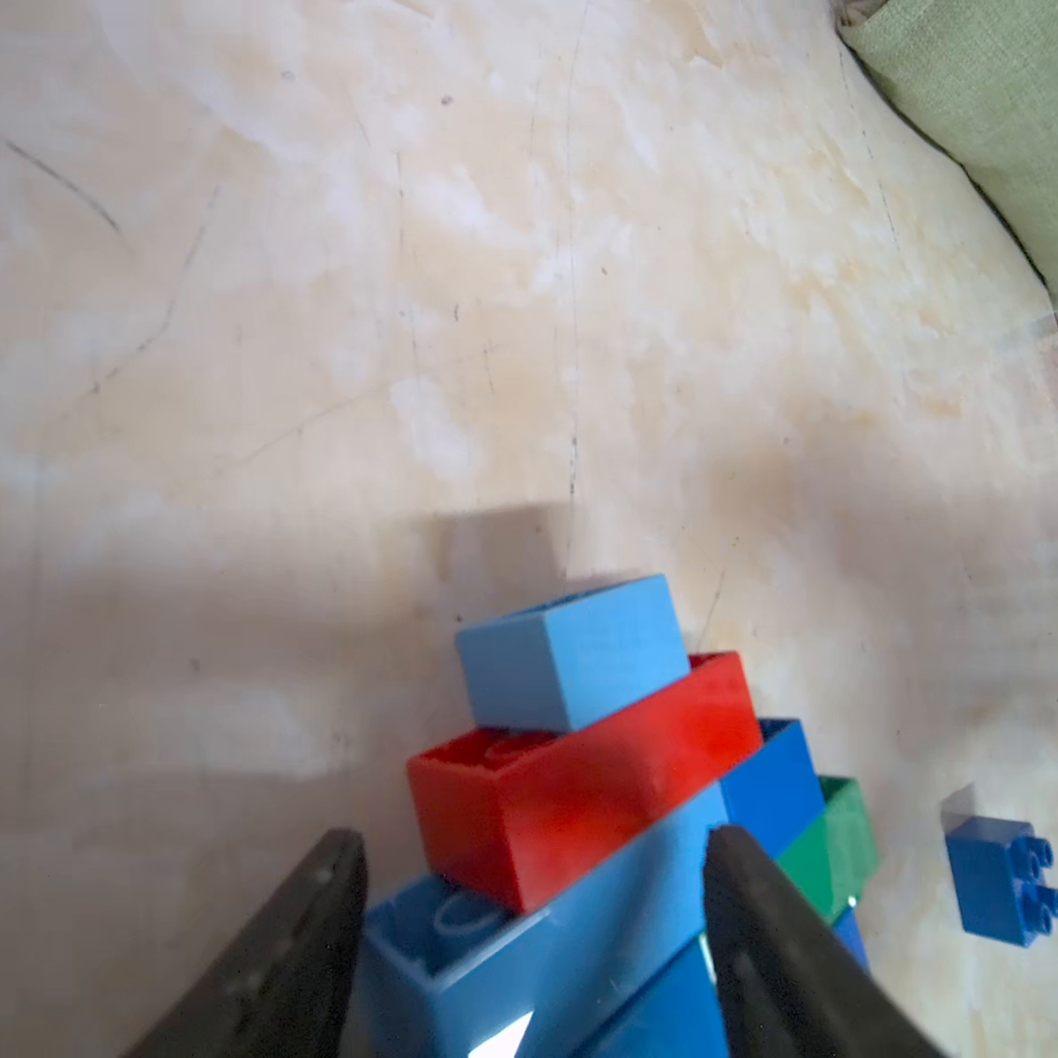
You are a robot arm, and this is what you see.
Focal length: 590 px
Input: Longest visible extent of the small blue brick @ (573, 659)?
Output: 43 millimetres.
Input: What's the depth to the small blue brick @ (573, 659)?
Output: 101 millimetres.
